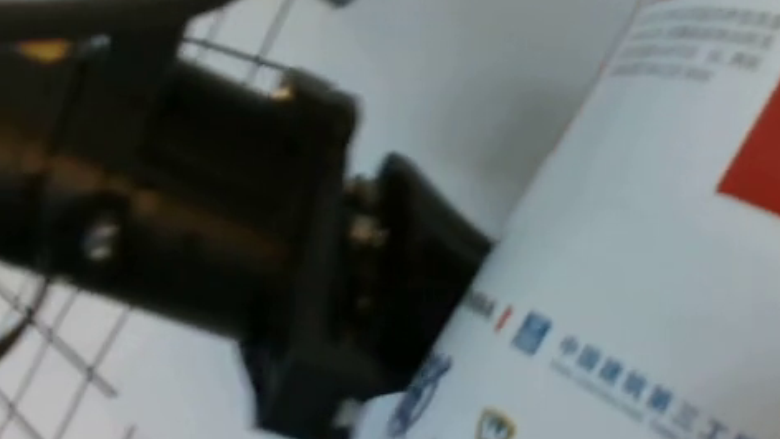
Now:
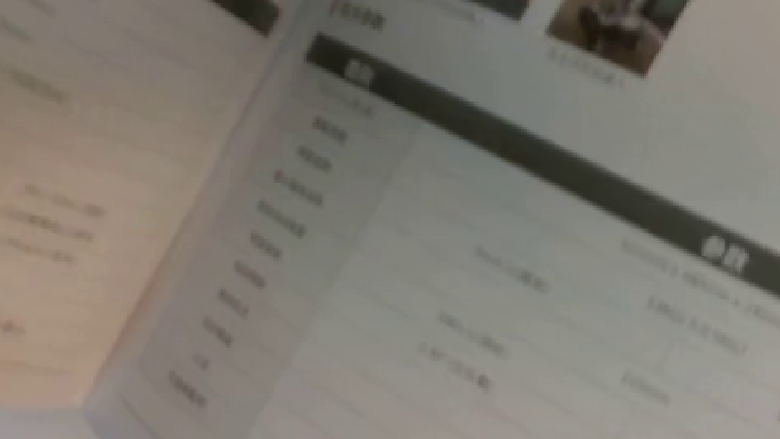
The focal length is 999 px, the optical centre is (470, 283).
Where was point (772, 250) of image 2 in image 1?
out of view
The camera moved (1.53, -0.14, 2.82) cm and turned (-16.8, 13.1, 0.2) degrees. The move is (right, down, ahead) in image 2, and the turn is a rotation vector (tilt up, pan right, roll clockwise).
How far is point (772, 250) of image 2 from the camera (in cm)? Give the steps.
Same point in image 1: out of view, so can't triangulate
Estimated depth ≈ 19.2 cm
